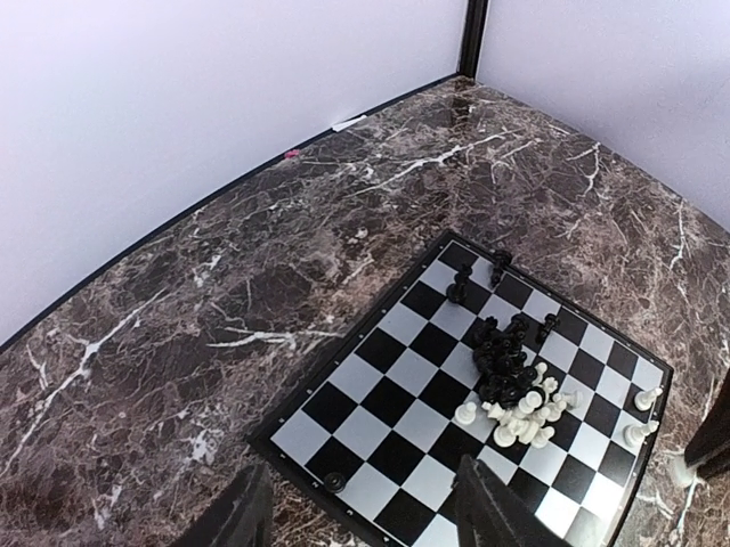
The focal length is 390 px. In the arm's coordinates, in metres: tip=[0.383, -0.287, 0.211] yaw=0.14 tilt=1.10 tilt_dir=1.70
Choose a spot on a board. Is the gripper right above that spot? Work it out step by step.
Board: at (371, 421)
Spot straight below the gripper: (357, 519)
Offset right in the image ≈ 0.010 m
Offset up in the image ≈ 0.074 m
Image right, in the arm's axes = (cos(yaw), sin(yaw)) = (cos(0.14), sin(0.14)) = (0.990, 0.140)
Image up, in the arm's axes = (-sin(yaw), cos(yaw)) = (-0.140, 0.990)
Move = offset right × image right + offset up × image up = 0.010 × (0.990, 0.140) + 0.074 × (-0.140, 0.990) = (0.000, 0.075) m
Target = tip + move = (0.383, -0.287) + (0.000, 0.075) = (0.383, -0.212) m
Distance to move = √(0.000² + 0.075²) = 0.075 m
Lined up (within 0.02 m)? 0.075 ≥ 0.02, so no
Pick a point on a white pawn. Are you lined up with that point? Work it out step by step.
White pawn: at (634, 433)
Spot straight below the gripper: (357, 519)
Offset right in the image ≈ 0.230 m
Offset up in the image ≈ 0.037 m
Image right, in the arm's axes = (cos(yaw), sin(yaw)) = (cos(0.14), sin(0.14)) = (0.990, 0.140)
Image up, in the arm's axes = (-sin(yaw), cos(yaw)) = (-0.140, 0.990)
Move = offset right × image right + offset up × image up = 0.230 × (0.990, 0.140) + 0.037 × (-0.140, 0.990) = (0.223, 0.069) m
Target = tip + move = (0.383, -0.287) + (0.223, 0.069) = (0.606, -0.218) m
Distance to move = √(0.223² + 0.069²) = 0.233 m
Lined up (within 0.02 m)? 0.233 ≥ 0.02, so no
